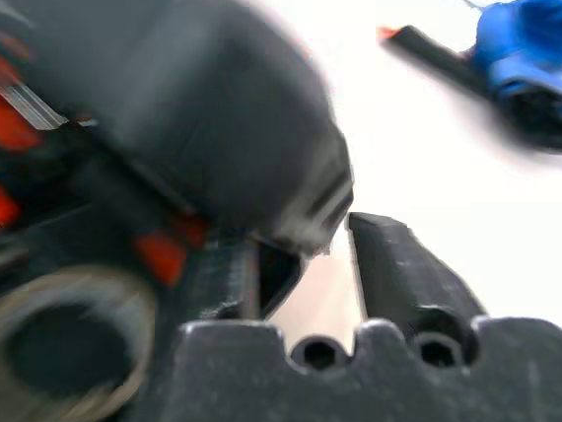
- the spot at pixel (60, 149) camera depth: 12.4 centimetres
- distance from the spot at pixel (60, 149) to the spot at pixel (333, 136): 8.7 centimetres
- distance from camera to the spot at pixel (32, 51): 9.6 centimetres
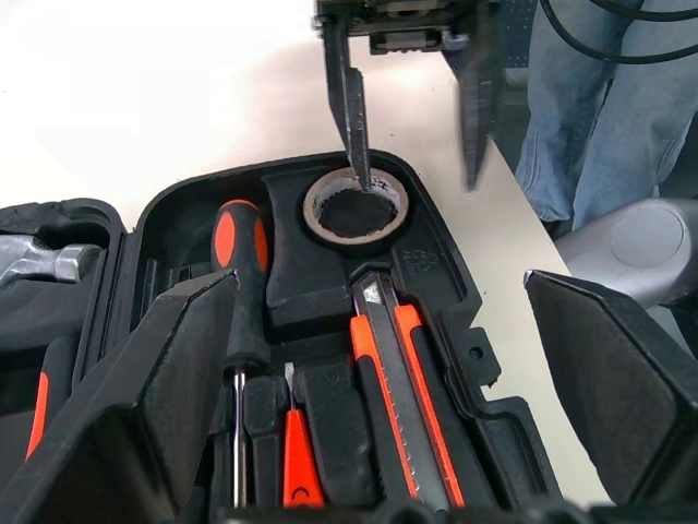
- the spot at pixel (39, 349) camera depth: 17.8 centimetres
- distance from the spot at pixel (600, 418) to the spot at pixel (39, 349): 20.3 centimetres
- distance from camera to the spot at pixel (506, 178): 23.8 centimetres
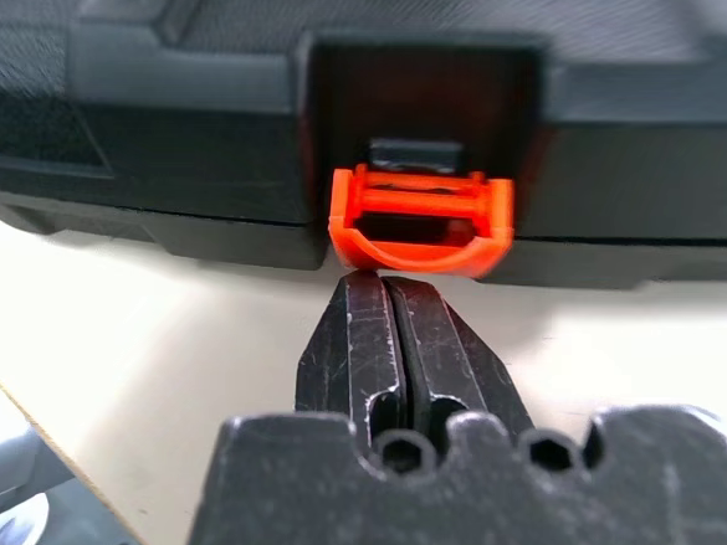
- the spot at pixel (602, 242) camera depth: 9.2 centimetres
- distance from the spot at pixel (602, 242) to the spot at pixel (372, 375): 5.4 centimetres
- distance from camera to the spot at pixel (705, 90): 7.2 centimetres
